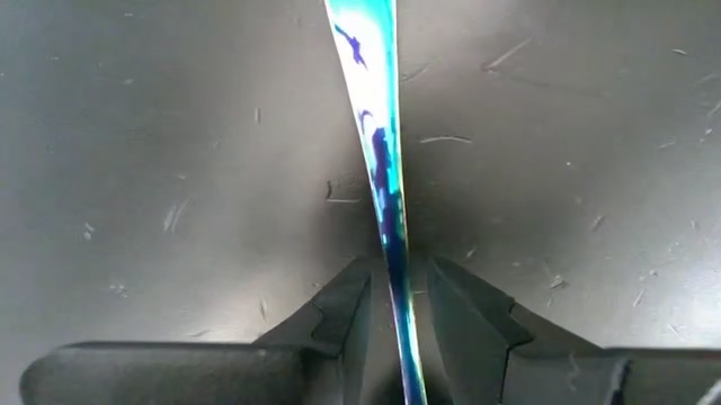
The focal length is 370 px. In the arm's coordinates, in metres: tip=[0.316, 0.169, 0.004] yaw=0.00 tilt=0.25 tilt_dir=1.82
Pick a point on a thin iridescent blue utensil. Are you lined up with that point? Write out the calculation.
Thin iridescent blue utensil: pixel (381, 169)
Going straight down, the gripper lands at: (397, 264)
Error right in the picture ≈ -0.005 m
Error up in the picture ≈ 0.030 m
Picture right, in the arm's axes = (cos(yaw), sin(yaw)) = (cos(0.00), sin(0.00)) = (1.000, 0.000)
Picture up, in the arm's axes = (-sin(yaw), cos(yaw)) = (0.000, 1.000)
Move = error right × picture right + error up × picture up = -0.005 × (1.000, 0.000) + 0.030 × (0.000, 1.000) = (-0.005, 0.030) m
Target = tip + move = (0.316, 0.169) + (-0.005, 0.030) = (0.311, 0.199) m
Distance to move = √((-0.005)² + 0.030²) = 0.030 m
Lined up (within 0.02 m)? 0.030 ≥ 0.02, so no
